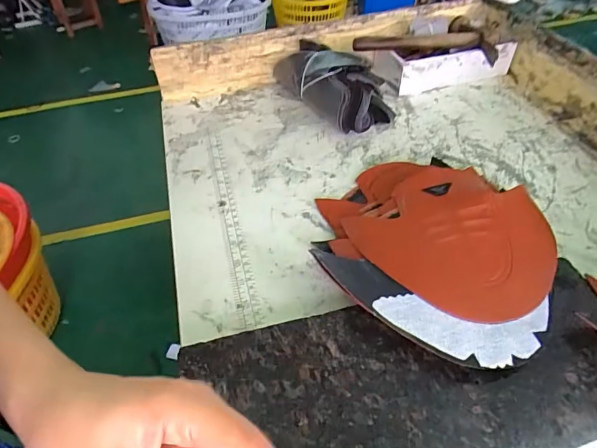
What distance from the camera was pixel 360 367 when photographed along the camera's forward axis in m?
0.334

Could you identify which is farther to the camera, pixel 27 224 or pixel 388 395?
pixel 27 224

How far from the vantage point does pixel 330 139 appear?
0.572m

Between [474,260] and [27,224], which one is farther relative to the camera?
[27,224]

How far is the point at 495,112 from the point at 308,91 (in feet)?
0.868

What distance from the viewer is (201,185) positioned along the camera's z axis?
522 mm

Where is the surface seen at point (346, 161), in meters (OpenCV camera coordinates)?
(0.061, -0.079, 0.545)

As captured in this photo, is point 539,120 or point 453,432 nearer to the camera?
point 453,432

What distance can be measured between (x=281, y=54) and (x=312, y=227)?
12.66 inches

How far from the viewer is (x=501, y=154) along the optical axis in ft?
1.773

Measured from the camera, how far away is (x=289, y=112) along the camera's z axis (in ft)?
2.067

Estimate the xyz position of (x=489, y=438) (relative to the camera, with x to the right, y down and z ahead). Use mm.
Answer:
(131, 147, 297)

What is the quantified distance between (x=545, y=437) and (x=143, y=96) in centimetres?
213.1

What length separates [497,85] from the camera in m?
0.655

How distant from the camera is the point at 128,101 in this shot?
2079 millimetres

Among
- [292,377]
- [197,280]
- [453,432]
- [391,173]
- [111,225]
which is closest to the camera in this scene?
[453,432]

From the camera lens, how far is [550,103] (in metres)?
0.604

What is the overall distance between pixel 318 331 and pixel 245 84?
17.67 inches

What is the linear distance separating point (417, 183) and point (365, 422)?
0.251 metres

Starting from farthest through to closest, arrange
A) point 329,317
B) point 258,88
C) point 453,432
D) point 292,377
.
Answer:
point 258,88 > point 329,317 > point 292,377 > point 453,432

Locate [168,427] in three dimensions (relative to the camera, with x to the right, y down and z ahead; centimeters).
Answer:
(-6.0, 9.3, 19.3)

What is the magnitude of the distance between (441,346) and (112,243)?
1450 millimetres

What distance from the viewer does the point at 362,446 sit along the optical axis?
29.5 cm
